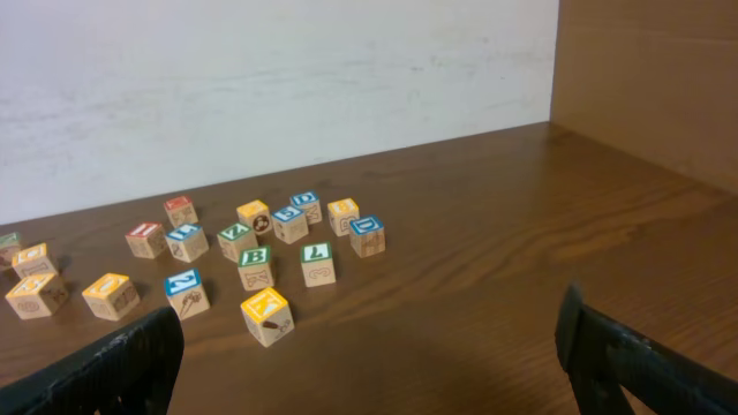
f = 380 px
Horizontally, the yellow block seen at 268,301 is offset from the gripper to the left.
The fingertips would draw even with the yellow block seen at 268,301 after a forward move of 7.0 in.
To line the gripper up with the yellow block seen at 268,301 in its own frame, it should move 3.2 in to the left and 5.1 in down.
